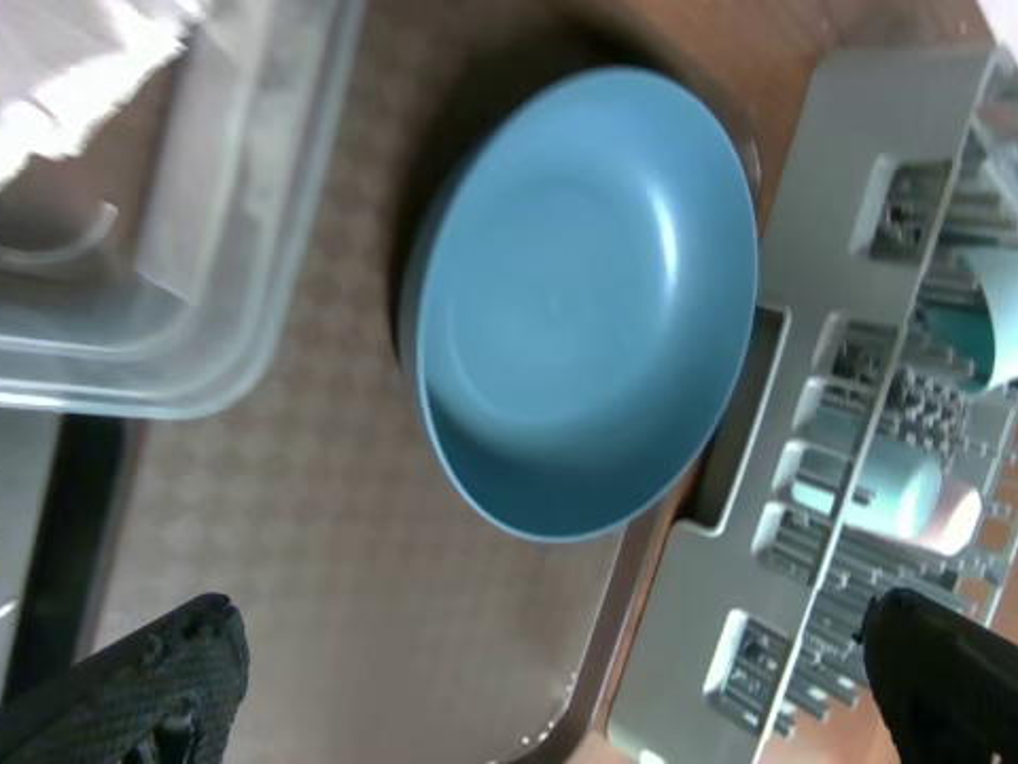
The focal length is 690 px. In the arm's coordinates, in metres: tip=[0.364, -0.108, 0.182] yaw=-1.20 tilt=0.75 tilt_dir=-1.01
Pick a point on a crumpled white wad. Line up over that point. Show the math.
Crumpled white wad: pixel (15, 96)
Where the gripper would land: (166, 347)
Gap right in the image ≈ -0.033 m
Gap up in the image ≈ 0.073 m
Image right, in the arm's axes = (cos(yaw), sin(yaw)) = (cos(-1.20), sin(-1.20)) = (0.362, -0.932)
Image up, in the arm's axes = (-sin(yaw), cos(yaw)) = (0.932, 0.362)
Move = gap right * image right + gap up * image up = -0.033 * (0.362, -0.932) + 0.073 * (0.932, 0.362) = (0.056, 0.057) m
New position = tip + move = (0.364, -0.108) + (0.056, 0.057) = (0.420, -0.051) m
Distance to move = sqrt(0.056^2 + 0.057^2) = 0.080 m
Already lined up (within 0.02 m)? 0.080 >= 0.02, so no
